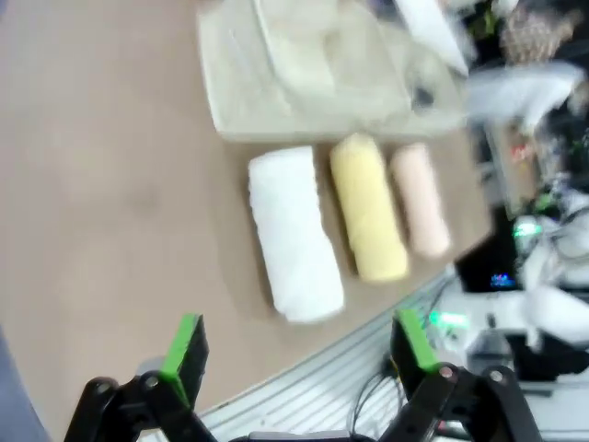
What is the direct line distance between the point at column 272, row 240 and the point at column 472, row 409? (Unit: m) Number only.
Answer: 0.316
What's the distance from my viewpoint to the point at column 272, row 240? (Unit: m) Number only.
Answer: 0.389
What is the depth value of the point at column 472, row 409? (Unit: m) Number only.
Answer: 0.088
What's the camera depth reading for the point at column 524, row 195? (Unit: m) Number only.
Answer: 1.807
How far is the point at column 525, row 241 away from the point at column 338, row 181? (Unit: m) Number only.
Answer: 1.802
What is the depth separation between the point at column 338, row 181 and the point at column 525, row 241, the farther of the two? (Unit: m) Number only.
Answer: 1.187
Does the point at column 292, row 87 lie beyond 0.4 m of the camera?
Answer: Nope.
